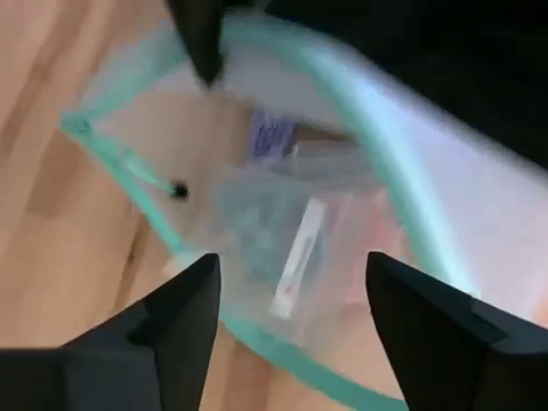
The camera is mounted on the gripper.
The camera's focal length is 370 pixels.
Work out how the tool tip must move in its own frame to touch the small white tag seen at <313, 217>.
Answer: 0.022m to the right, 0.033m down, 0.121m forward
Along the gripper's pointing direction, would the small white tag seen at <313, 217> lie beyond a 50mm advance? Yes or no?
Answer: yes
